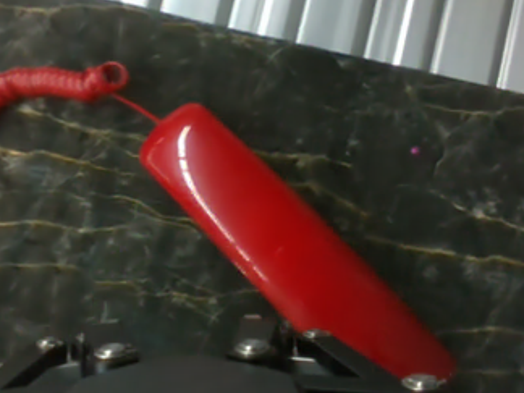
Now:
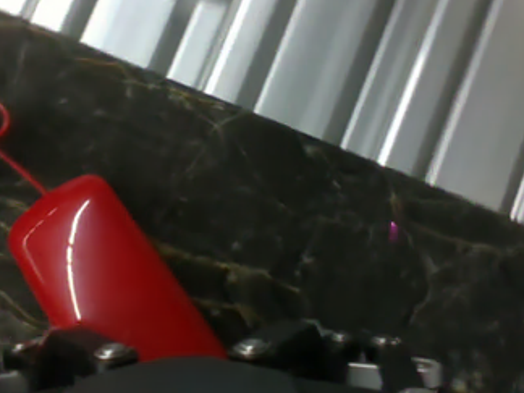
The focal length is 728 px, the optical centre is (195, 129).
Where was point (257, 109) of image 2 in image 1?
[299, 39]
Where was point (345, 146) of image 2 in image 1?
[368, 54]
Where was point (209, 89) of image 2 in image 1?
[261, 31]
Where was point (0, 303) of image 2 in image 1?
[137, 208]
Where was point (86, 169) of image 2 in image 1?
[183, 101]
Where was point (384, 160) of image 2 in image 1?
[398, 63]
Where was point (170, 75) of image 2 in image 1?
[231, 25]
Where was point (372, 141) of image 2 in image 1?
[388, 50]
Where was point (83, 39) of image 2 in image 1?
[162, 9]
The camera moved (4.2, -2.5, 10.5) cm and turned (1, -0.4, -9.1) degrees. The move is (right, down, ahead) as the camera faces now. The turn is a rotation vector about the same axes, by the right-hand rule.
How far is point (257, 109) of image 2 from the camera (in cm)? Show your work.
Match in image 1: (299, 39)
Lens distortion: small
Corrected for the turn = (299, 39) rotated by (-1, 0.4, 9.1) degrees = (316, 70)
Parallax in x = 316 − 257 = 59 px
Pixels from centre = 316 − 195 = 121 px
Depth = (focal length × move right − pixels from centre × move ahead) ÷ parallax = (728 × 4.2 − 121 × 10.5) ÷ 59 = (3057.6 − 1270.5) ÷ 59 = 1787.1 ÷ 59 = 30.3 cm
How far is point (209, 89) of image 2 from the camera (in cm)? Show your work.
Match in image 1: (261, 31)
Lens distortion: small
Corrected for the turn = (261, 31) rotated by (-1, 0.4, 9.1) degrees = (280, 56)
Parallax in x = 280 − 209 = 71 px
Pixels from centre = 280 − 195 = 85 px
Depth = (focal length × move right − pixels from centre × move ahead) ÷ parallax = (728 × 4.2 − 85 × 10.5) ÷ 71 = (3057.6 − 892.5) ÷ 71 = 2165.1 ÷ 71 = 30.5 cm
